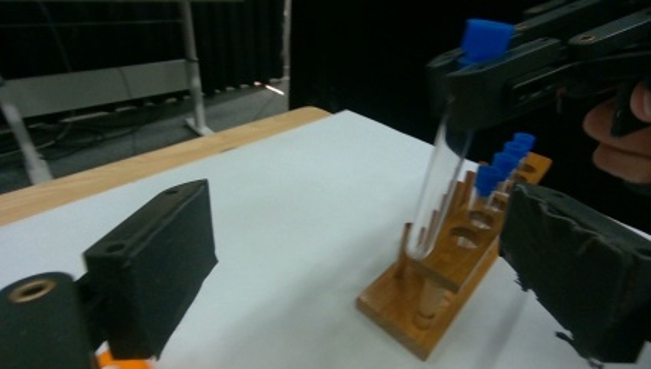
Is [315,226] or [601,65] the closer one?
[601,65]

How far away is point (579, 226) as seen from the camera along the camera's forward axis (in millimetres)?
69

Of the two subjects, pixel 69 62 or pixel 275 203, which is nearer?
pixel 275 203

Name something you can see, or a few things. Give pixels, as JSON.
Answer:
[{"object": "tube", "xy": [438, 188]}]

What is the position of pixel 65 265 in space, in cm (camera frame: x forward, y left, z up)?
(29.3, 23.1, -7.1)

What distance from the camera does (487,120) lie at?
0.130 metres

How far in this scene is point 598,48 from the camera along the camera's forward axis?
113 millimetres

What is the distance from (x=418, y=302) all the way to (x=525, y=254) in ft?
0.682

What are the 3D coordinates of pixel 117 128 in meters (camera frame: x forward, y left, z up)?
(1.824, 1.148, 0.313)

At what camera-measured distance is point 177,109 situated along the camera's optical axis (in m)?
2.096

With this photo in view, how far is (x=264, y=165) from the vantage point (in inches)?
18.19

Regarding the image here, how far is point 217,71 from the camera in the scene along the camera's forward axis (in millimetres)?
2265

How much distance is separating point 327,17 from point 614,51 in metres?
1.321

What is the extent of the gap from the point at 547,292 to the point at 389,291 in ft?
0.705

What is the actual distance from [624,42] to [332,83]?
137.8 cm

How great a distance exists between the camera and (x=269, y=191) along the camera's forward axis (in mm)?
411

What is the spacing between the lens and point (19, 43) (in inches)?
56.71

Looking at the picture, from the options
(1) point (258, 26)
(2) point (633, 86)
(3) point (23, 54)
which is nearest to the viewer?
(2) point (633, 86)
